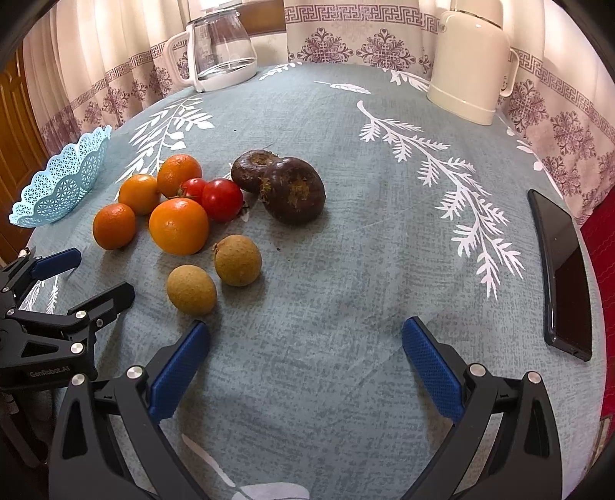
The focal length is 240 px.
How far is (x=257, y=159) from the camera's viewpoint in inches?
6.34

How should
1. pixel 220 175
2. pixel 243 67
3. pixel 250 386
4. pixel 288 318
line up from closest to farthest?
pixel 250 386 → pixel 288 318 → pixel 220 175 → pixel 243 67

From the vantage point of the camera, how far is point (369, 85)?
0.312 m

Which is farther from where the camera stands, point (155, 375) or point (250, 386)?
point (250, 386)

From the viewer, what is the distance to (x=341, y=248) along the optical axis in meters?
0.138

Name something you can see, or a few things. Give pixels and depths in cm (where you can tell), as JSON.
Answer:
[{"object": "black phone", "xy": [563, 277]}, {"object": "small tan longans", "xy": [191, 289], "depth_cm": 10.5}]

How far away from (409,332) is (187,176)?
18.0 centimetres

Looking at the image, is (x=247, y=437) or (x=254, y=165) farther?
(x=254, y=165)

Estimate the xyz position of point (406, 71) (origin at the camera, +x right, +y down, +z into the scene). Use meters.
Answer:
(0.243, -0.440, 0.406)

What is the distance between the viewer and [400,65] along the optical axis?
0.403 metres

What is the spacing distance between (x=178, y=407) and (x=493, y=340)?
17.1cm

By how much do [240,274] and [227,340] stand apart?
0.035 metres

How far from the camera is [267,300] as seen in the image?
12.2 cm

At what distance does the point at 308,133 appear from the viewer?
220 millimetres

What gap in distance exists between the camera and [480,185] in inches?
6.56

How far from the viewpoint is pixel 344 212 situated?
0.506ft

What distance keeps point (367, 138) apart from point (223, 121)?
187 mm

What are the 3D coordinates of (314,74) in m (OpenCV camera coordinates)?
(0.018, -0.347, 0.362)
